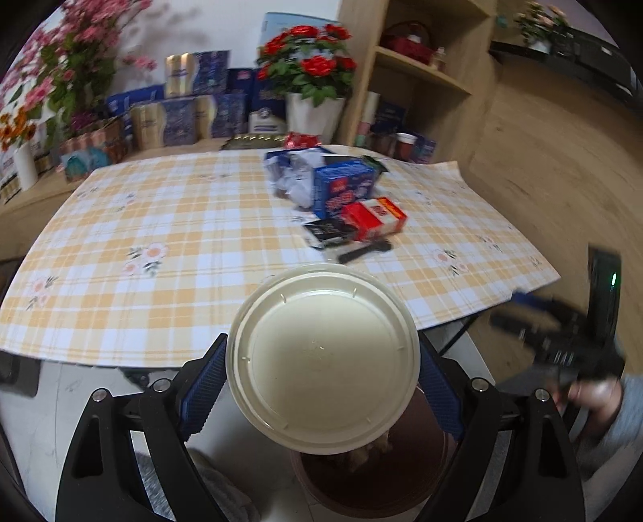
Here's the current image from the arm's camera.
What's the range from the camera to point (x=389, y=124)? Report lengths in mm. That's 908 mm.
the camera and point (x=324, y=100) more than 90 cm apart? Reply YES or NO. NO.
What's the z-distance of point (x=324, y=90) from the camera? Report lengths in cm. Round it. 50 cm.
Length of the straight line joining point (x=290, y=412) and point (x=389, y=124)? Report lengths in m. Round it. Looks like 1.10 m.
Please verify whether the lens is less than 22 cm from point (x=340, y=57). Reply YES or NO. NO.
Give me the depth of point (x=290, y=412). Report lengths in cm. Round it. 10 cm, roughly.
